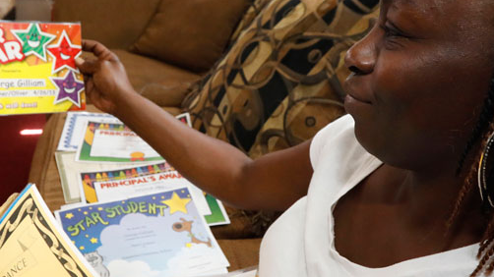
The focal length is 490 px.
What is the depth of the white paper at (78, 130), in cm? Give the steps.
Opposite edges: (56, 150), (115, 117)
True size: about 20.8 cm
Size in pixels = sqrt((115 - 56)^2 + (150 - 117)^2) = 68 px
Depth = focal length * true size / size in pixels = 490 * 20.8 / 68 = 149.9 cm
